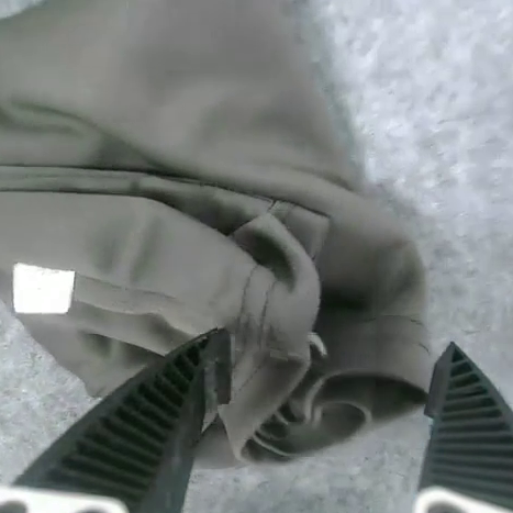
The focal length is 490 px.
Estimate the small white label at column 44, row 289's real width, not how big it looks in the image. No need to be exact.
About 19 mm
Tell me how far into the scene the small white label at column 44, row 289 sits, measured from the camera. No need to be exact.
About 156 mm
